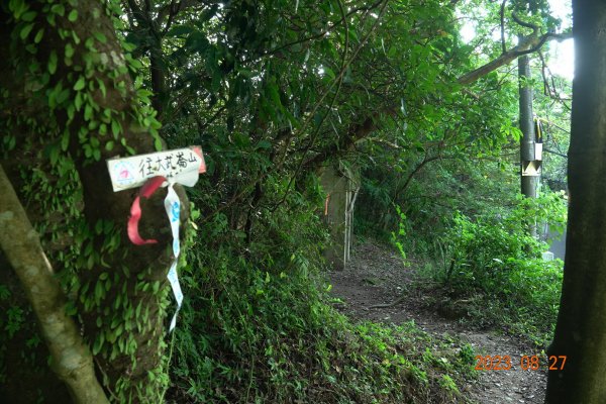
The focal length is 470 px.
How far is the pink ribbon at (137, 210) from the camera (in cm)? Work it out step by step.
Endpoints: (150, 177), (140, 245)
Real size ~ 19.8 cm
Apparent size = sqrt((150 - 140)**2 + (245 - 177)**2) = 69 px
Distance = focal length * real size / apparent size = 470 * 19.8 / 69 = 134.9 cm
